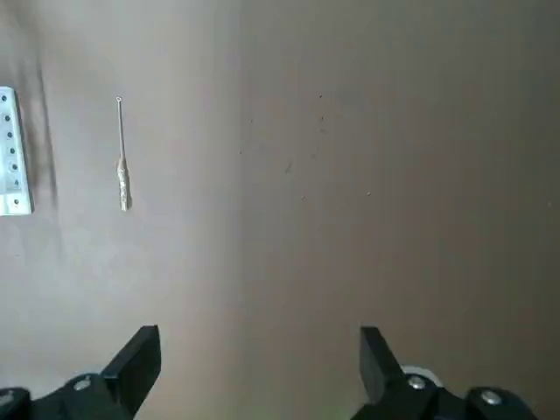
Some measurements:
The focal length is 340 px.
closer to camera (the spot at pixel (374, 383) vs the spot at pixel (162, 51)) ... The spot at pixel (374, 383).
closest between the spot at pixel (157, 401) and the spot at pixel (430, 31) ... The spot at pixel (430, 31).
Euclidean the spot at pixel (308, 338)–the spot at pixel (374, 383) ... 21.5in.
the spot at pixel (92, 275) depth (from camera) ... 24.8in.
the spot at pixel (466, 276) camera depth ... 23.9in.
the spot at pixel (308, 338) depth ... 25.0in.
